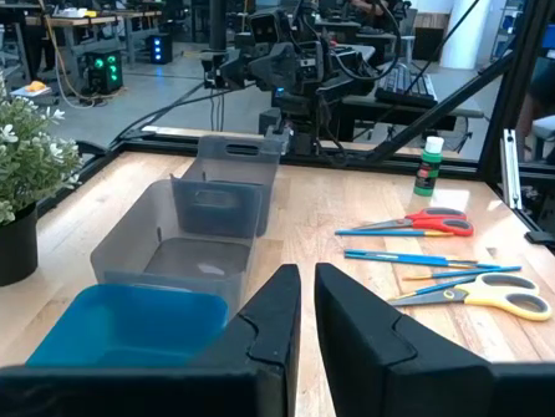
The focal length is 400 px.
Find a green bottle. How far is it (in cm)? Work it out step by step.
Pixel: (431, 157)
Endpoints: (422, 194), (437, 137)
Apparent size = √((437 − 422)² + (194 − 137)²) = 59 px
Physical size ≈ 10.0 cm
Distance from the camera = focal length × physical size / apparent size = 400 × 10.0 / 59 = 67.8 cm
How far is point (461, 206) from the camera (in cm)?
67.1
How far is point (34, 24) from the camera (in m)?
3.75
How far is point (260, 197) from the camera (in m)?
0.51
